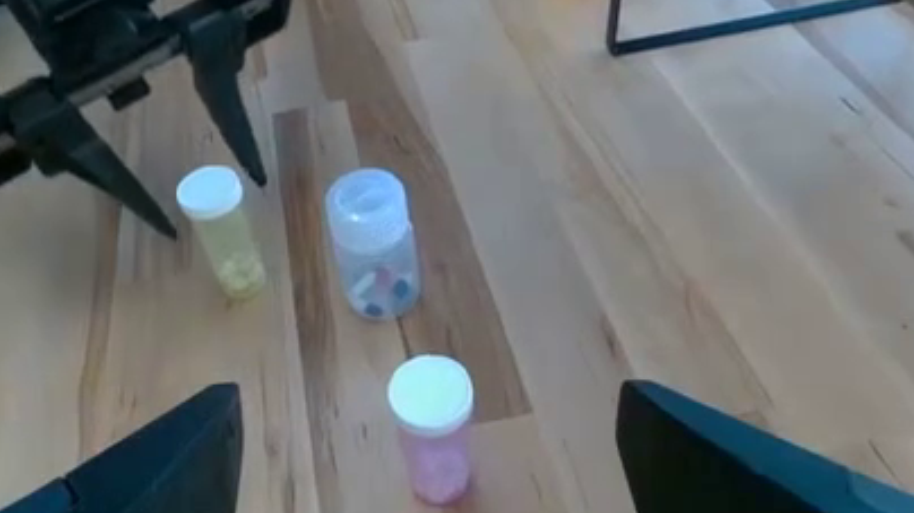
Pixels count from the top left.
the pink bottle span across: 0.020 meters
